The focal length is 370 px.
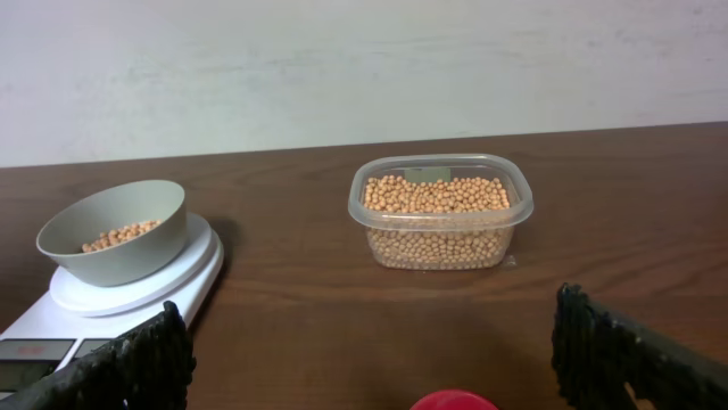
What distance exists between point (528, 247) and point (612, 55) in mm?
361

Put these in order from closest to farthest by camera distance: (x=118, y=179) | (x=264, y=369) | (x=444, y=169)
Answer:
(x=264, y=369) < (x=444, y=169) < (x=118, y=179)

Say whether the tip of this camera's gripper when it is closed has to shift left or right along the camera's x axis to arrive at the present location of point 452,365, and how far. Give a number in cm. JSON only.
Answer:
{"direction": "right", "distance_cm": 6.6}

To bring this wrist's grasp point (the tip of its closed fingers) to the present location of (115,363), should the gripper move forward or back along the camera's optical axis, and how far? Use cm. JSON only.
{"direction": "back", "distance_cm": 2.2}

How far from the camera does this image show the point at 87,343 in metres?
0.29

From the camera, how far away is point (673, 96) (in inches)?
21.64

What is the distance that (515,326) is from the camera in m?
0.29

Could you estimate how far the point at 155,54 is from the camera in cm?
56.8

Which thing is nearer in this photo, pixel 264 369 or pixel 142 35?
pixel 264 369

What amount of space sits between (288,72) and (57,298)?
1.341ft

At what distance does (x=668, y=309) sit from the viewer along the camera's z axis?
11.27 inches

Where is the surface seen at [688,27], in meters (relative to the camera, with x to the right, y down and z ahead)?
(0.451, -0.241, 0.504)

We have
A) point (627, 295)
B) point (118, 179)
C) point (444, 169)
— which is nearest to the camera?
point (627, 295)

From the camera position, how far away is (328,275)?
358 mm

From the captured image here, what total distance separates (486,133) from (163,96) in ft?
1.74

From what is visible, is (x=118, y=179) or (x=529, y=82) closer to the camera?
(x=529, y=82)

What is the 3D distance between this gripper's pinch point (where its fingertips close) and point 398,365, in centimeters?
19.6

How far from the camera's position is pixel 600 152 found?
0.52 m

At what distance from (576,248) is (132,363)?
380mm

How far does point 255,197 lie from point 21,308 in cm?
26.3

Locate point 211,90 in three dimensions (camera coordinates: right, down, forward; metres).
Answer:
(-0.240, -0.181, 0.591)

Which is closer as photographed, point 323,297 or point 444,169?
point 323,297

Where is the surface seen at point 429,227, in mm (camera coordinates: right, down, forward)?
(56, 19, 299)

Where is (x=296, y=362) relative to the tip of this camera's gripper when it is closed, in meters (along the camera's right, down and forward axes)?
(-0.048, 0.086, 0.184)

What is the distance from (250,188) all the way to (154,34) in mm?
282

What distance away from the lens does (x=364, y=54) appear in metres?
0.55

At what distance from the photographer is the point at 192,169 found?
60.1 centimetres
